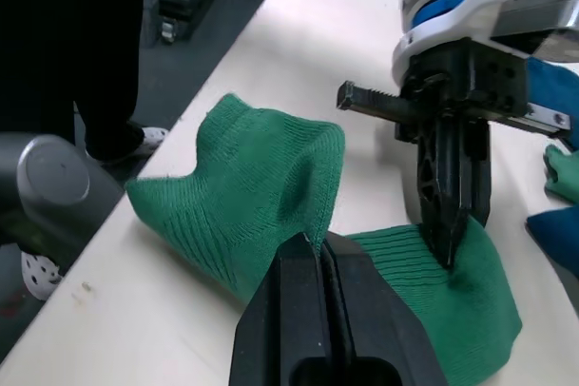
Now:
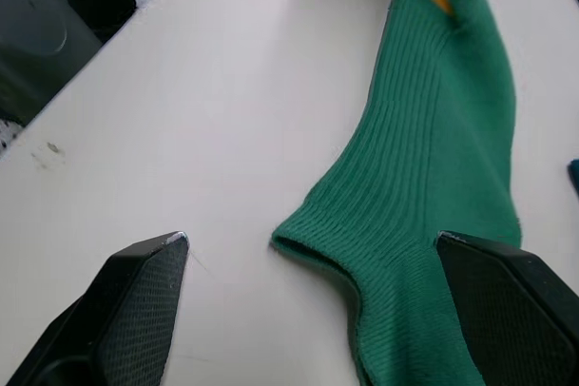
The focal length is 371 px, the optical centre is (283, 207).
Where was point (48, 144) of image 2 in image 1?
[83, 284]
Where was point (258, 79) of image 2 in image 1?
hidden
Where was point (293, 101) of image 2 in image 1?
hidden
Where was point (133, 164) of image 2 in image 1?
[147, 290]
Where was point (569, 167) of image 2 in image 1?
[525, 224]
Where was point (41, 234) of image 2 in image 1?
[80, 357]
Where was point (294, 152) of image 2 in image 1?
hidden
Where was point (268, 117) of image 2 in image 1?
hidden
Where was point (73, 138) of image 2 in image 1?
[101, 277]
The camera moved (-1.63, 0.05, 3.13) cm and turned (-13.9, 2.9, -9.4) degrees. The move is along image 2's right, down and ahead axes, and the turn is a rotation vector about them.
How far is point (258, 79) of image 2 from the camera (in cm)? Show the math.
Match in image 1: hidden, so can't triangulate
Estimated depth ≈ 14.1 cm
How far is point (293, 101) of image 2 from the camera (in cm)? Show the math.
Match in image 1: hidden, so can't triangulate
Estimated depth ≈ 14.1 cm
